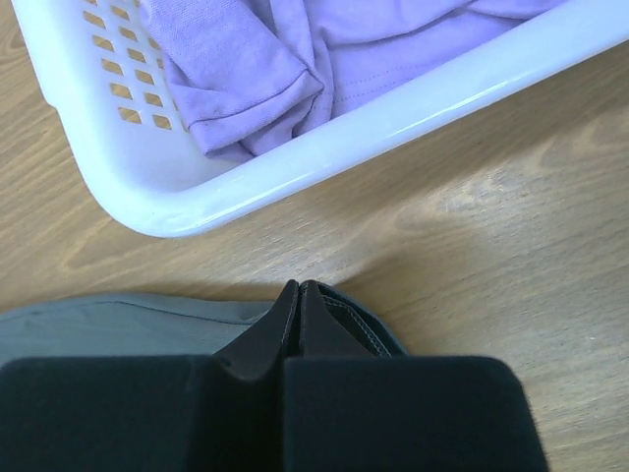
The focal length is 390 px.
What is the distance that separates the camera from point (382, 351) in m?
0.196

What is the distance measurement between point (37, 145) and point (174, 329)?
17.0cm

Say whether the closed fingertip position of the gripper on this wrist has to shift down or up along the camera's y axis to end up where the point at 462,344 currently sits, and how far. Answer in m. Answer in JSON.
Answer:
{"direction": "down", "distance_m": 0.033}

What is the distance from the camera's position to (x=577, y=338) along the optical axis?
0.174 m

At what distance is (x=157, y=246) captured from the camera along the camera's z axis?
0.243 metres

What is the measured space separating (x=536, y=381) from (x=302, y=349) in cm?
14.8

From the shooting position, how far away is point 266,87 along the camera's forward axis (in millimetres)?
172

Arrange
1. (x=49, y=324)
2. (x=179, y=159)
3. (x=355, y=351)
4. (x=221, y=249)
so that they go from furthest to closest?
(x=49, y=324), (x=221, y=249), (x=179, y=159), (x=355, y=351)

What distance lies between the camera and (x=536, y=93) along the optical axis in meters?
0.179

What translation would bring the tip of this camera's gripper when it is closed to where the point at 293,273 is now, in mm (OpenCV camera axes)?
(-7, 0, 67)

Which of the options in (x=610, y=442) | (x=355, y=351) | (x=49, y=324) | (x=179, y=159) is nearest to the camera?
(x=355, y=351)

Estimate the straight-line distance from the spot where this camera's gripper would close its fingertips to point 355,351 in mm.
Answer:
70

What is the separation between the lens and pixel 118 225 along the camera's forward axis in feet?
0.828

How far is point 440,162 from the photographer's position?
0.630 feet

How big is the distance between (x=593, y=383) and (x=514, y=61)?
158 mm

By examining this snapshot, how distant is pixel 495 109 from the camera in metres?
0.184

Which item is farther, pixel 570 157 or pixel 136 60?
pixel 570 157

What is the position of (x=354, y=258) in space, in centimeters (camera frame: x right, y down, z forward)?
(2.0, 1.1, 20.5)

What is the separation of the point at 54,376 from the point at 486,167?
191 millimetres

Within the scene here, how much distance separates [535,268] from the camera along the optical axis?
0.589ft

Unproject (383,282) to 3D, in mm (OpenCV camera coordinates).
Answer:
(35, 23, 201)

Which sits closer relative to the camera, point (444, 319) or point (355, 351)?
point (355, 351)

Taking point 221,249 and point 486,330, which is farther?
point 221,249

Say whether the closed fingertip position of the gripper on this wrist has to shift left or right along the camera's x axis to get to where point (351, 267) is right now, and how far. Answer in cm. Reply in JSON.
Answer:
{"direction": "right", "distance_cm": 2.4}

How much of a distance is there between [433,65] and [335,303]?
127 mm

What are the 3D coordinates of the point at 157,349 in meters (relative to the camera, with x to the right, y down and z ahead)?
(-0.103, 0.072, 0.247)

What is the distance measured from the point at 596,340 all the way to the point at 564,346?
0.013 m
